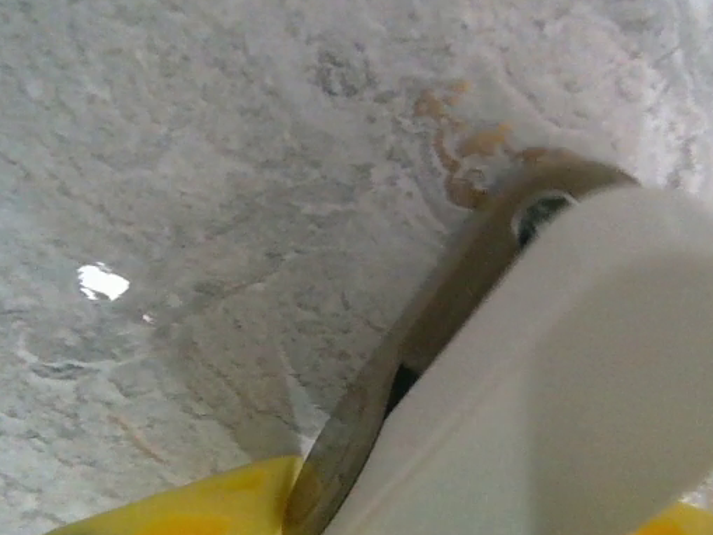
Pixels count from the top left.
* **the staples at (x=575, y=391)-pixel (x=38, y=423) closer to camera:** The staples at (x=575, y=391)
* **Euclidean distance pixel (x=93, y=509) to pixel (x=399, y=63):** 3.4 inches
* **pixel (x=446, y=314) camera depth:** 3.1 inches
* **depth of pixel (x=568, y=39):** 2.8 inches
